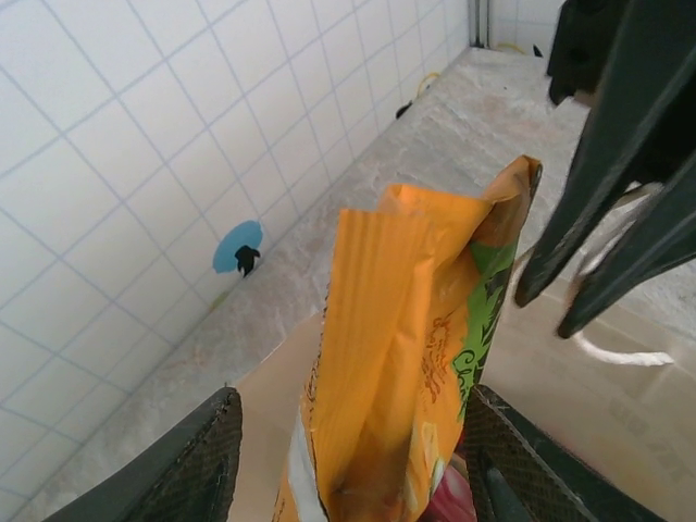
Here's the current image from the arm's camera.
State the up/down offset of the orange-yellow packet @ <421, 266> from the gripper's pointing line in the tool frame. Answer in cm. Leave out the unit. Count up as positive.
4.2
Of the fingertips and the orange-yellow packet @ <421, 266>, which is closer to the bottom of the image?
the fingertips
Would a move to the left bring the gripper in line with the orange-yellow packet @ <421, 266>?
no
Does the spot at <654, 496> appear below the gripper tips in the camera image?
yes
